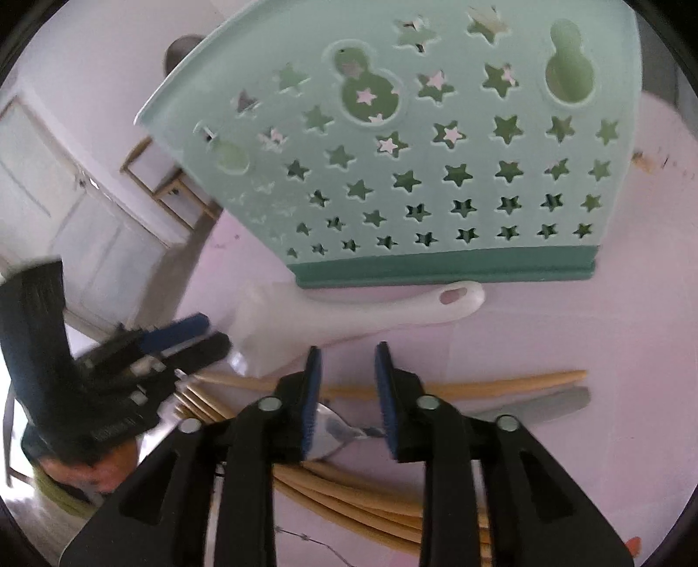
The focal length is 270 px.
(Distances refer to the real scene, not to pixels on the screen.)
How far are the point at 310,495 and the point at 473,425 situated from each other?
0.280 ft

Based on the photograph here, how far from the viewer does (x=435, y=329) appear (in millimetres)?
120

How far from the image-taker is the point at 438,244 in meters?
0.115

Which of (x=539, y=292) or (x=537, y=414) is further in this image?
(x=539, y=292)

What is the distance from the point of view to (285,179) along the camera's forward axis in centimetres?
10.9

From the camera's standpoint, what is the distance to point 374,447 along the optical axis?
0.345 feet

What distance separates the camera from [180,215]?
141.9 cm

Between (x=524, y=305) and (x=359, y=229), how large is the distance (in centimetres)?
8.6

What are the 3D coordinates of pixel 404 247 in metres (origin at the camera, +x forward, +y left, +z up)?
(0.125, -0.028, 0.019)

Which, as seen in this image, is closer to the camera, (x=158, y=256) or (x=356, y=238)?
(x=356, y=238)

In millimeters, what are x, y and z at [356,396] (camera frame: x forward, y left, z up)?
(119, -5, -51)

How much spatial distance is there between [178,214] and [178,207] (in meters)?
0.042

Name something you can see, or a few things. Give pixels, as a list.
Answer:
- green caddy (415, 144)

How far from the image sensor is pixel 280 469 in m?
0.111

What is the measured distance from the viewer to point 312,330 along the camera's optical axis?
5.84 inches

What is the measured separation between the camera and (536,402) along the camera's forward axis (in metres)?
0.081

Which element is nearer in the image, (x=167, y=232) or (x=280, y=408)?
(x=280, y=408)

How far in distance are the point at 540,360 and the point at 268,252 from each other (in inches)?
7.46
